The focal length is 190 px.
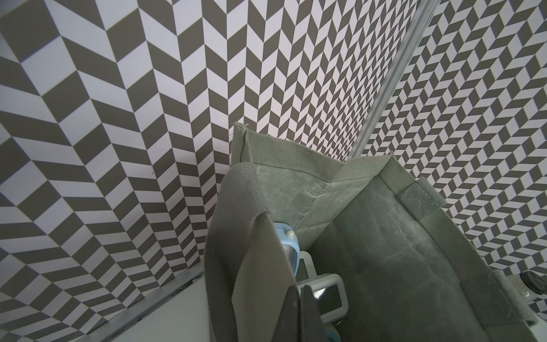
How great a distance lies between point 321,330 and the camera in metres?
0.065

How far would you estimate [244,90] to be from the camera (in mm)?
258

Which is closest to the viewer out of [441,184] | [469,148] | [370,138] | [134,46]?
[134,46]

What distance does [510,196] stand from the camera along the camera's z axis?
48.3 cm

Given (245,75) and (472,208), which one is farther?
(472,208)

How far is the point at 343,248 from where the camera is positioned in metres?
0.321

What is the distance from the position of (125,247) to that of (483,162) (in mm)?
784

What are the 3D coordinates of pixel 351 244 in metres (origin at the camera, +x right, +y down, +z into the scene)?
(0.107, 0.098, 0.307)

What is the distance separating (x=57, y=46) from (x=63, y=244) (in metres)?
0.186

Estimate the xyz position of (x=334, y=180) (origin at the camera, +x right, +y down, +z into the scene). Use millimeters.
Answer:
(60, 3, 227)

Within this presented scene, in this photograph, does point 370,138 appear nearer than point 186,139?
No

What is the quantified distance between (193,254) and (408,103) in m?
0.673

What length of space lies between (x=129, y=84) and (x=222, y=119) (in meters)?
0.105

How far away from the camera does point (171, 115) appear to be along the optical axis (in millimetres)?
211

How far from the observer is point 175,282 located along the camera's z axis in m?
0.367

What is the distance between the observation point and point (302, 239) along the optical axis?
1.123 ft

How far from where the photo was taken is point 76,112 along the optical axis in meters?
0.157
